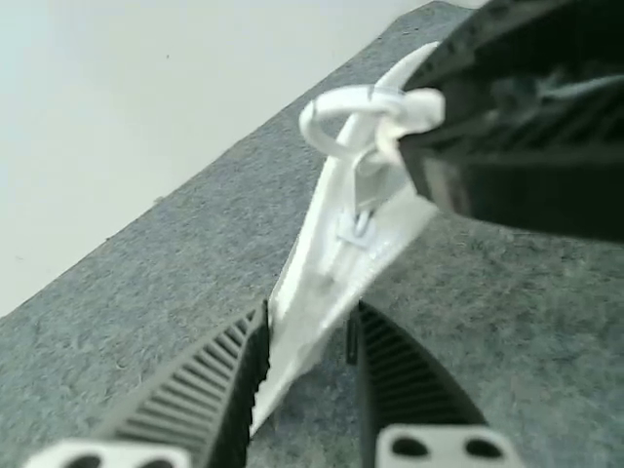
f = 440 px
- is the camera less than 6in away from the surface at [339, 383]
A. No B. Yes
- A
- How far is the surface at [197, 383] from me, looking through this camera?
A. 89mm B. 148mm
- A
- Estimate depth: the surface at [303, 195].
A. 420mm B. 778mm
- A
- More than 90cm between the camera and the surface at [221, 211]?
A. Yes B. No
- B
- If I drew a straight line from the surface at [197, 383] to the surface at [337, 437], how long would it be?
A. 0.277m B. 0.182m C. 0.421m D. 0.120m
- B
